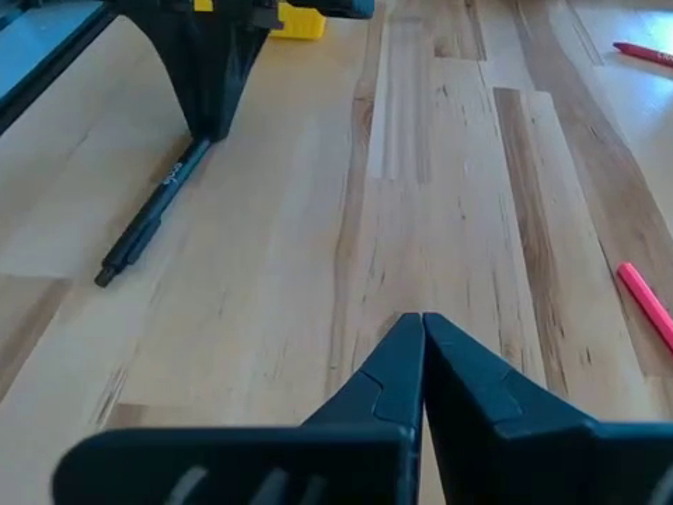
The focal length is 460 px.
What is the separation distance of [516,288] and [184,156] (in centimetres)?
19.8

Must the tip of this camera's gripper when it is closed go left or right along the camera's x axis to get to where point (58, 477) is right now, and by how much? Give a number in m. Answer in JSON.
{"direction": "left", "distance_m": 0.044}

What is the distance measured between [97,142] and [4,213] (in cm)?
6.7

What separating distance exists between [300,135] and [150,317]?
0.484ft

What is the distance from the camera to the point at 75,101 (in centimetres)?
32.4

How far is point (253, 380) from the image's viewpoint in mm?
192

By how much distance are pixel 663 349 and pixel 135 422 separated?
0.23 m

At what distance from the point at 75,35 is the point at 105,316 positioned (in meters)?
0.28

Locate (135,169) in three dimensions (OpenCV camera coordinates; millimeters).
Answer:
(-116, -49, 278)

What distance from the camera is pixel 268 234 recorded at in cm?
24.4

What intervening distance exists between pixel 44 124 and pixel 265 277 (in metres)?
0.20

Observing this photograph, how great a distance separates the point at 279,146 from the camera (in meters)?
0.29

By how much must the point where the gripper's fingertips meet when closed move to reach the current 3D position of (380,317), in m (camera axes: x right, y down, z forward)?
(-0.001, 0.011, 0.102)

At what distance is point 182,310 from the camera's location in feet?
0.71

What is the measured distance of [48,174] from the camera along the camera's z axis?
0.28 metres

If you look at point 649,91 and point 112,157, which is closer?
point 112,157

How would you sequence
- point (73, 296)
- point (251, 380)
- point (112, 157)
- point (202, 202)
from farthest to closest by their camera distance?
point (112, 157) > point (202, 202) > point (73, 296) > point (251, 380)

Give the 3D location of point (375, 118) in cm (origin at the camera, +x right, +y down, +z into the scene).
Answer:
(2.7, -9.1, 30.9)

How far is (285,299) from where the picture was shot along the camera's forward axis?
0.714ft

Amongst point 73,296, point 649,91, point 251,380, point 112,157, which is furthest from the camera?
point 649,91

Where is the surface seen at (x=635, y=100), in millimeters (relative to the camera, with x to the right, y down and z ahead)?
(227, -116, 322)

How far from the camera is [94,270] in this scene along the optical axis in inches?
9.12

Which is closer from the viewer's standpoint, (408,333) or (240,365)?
(408,333)

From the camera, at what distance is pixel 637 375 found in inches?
7.32

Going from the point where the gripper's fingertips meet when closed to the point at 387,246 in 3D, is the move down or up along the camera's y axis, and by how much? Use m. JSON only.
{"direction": "up", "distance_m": 0.022}

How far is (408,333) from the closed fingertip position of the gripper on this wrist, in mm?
18
